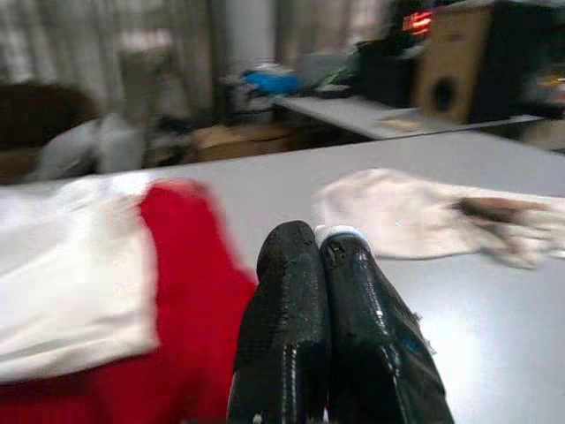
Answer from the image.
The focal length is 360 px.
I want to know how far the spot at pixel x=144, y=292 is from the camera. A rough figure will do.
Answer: I'd say 10 in.
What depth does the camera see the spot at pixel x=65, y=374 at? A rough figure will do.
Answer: It's 8 in away.
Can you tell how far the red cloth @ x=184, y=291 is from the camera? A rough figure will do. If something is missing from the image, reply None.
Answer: I'd estimate 11 in.
